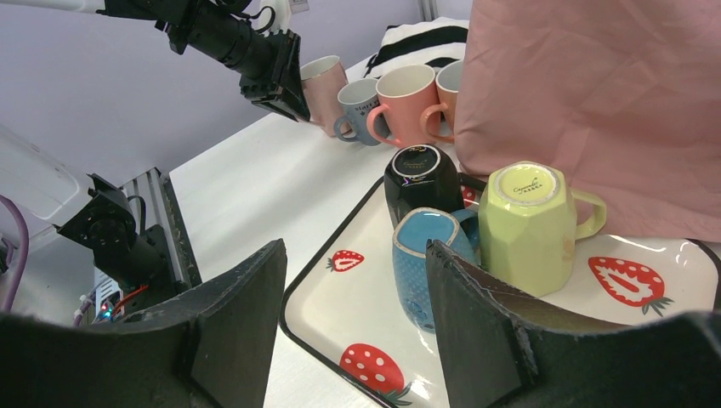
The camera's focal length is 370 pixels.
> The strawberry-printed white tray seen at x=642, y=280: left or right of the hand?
Right.
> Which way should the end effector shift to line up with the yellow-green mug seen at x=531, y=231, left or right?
Right.
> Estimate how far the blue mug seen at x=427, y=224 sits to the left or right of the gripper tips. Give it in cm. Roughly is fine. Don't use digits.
Six centimetres to the right.
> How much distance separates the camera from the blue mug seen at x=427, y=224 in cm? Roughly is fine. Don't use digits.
Thirty centimetres.
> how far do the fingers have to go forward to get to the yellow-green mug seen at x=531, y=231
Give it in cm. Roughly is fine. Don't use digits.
Eight centimetres.
